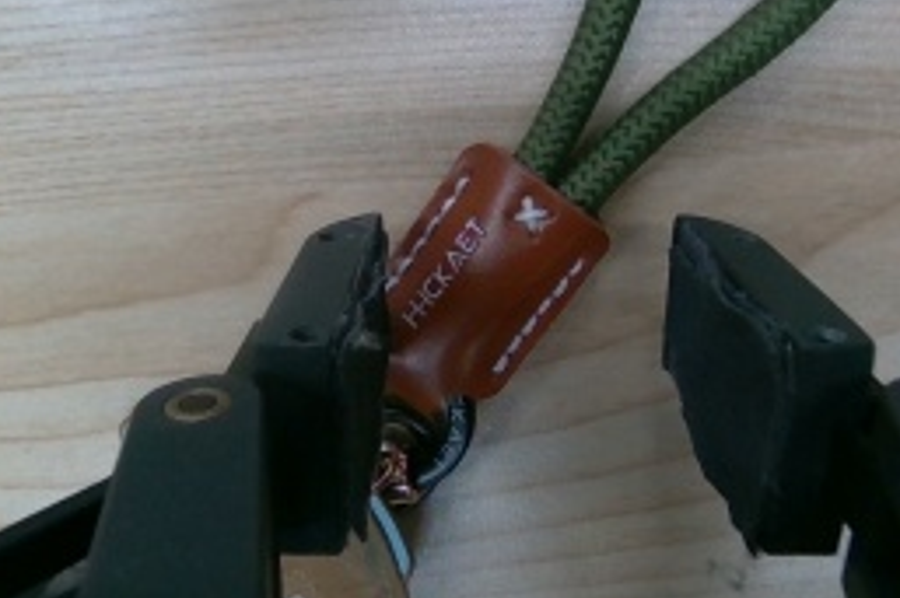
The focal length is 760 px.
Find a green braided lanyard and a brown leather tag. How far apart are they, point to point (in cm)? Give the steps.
Green braided lanyard: at (782, 15), depth ≈ 10.1 cm
Brown leather tag: at (502, 246), depth ≈ 10.6 cm
Gap across the image ≈ 4.8 cm
Depth gap = 10.6 - 10.1 = 0.5 cm
Straight-line distance = √(gap across the image² + depth gap²) = √(4.8² + 0.5²) = 4.8 cm
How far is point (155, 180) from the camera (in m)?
0.123
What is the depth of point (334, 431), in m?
0.072
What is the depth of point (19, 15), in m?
0.121
